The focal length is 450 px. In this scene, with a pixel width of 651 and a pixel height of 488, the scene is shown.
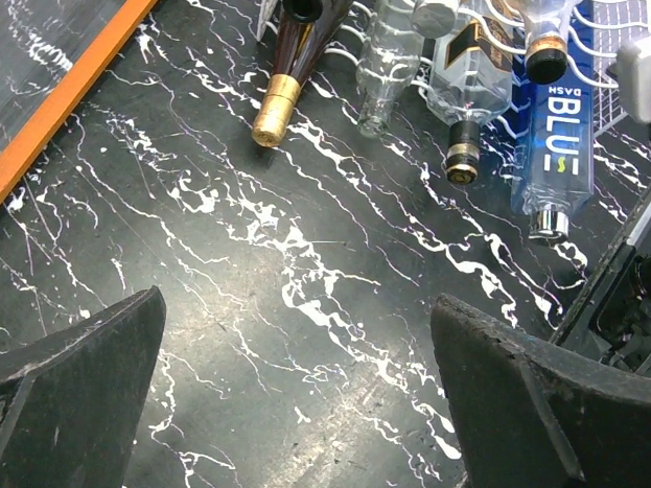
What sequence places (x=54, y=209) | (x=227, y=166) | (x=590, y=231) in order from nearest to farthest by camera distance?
(x=54, y=209) < (x=227, y=166) < (x=590, y=231)

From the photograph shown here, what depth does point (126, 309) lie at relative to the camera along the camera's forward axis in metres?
0.120

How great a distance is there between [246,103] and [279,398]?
11.00 inches

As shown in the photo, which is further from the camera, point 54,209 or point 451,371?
point 54,209

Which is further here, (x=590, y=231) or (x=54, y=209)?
(x=590, y=231)

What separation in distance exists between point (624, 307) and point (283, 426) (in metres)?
0.369

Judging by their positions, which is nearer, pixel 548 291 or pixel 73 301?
pixel 73 301

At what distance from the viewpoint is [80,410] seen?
0.304 ft

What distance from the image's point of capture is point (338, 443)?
35.4 centimetres

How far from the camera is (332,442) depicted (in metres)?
0.353

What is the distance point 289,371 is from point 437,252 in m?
0.186

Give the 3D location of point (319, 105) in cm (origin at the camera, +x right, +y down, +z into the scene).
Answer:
(-0.7, -14.4, 47.0)

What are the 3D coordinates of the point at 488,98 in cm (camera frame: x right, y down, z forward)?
(15.6, -14.0, 44.2)

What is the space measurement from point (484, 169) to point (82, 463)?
1.587 feet

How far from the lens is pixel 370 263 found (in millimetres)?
420

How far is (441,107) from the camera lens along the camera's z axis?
474 mm

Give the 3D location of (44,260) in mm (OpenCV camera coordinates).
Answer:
(-219, 13, 339)

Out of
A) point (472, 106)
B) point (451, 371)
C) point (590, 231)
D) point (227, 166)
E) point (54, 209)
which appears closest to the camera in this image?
point (451, 371)

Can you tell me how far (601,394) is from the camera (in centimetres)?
6.8

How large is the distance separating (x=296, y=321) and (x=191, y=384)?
0.097 m

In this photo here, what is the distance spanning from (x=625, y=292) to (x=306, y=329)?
0.343 m

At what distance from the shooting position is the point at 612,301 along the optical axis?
475mm

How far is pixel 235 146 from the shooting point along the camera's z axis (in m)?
0.424
